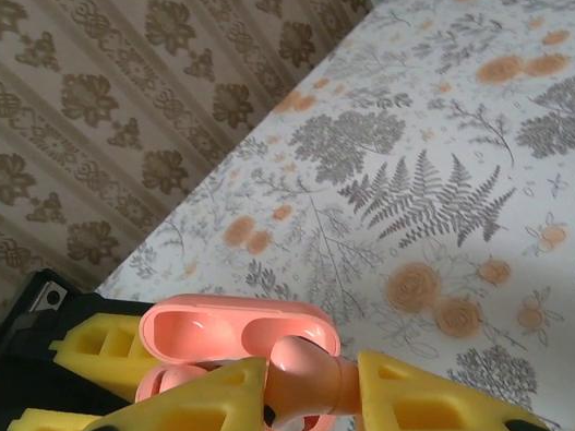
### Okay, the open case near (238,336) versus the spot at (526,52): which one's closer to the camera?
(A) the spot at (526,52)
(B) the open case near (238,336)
(B) the open case near (238,336)

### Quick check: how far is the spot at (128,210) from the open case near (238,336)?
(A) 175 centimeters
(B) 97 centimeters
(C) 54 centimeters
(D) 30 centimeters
(C) 54 centimeters

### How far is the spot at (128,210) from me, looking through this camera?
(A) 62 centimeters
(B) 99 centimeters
(A) 62 centimeters

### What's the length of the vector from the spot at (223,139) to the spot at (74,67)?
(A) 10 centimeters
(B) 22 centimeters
(B) 22 centimeters

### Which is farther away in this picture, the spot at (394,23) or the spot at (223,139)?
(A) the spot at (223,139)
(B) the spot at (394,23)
(A) the spot at (223,139)

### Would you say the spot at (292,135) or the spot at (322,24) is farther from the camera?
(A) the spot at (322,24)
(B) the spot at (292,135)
(A) the spot at (322,24)

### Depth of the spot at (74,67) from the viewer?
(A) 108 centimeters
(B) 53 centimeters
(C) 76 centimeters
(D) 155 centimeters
(B) 53 centimeters

